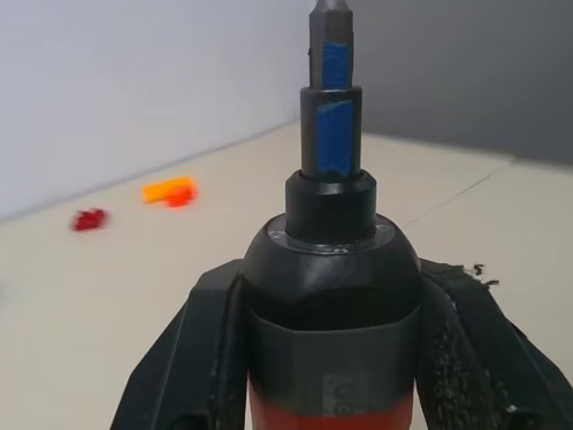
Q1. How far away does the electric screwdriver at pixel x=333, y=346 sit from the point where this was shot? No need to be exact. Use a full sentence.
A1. Along the camera's viewing axis, the electric screwdriver at pixel x=333, y=346 is 7 cm out.

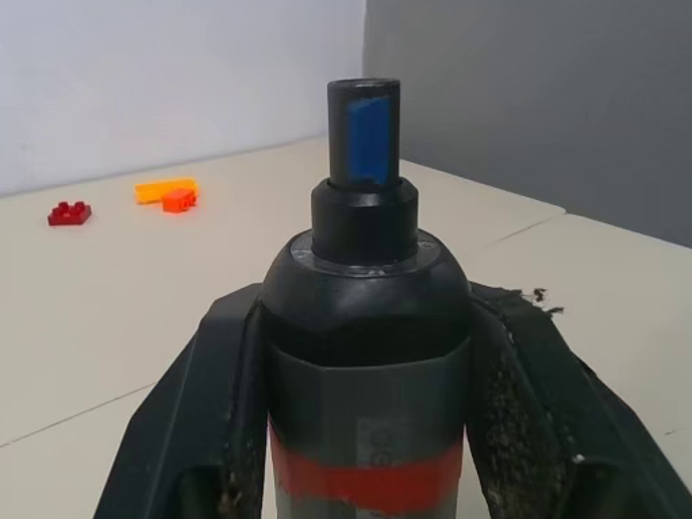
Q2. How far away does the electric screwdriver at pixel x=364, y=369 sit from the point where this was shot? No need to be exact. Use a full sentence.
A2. Along the camera's viewing axis, the electric screwdriver at pixel x=364, y=369 is 7 cm out.

